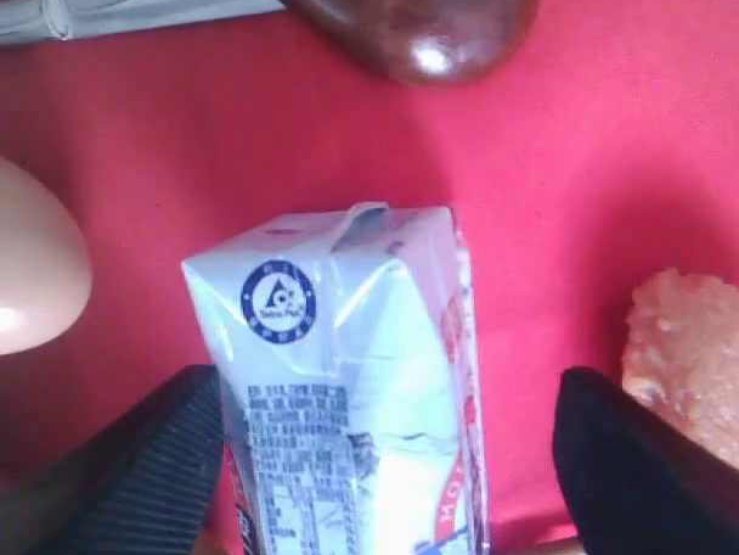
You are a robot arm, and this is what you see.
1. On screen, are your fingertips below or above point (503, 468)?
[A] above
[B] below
A
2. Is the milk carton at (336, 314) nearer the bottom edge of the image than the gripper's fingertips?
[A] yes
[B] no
B
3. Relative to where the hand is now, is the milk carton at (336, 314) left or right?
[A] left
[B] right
A
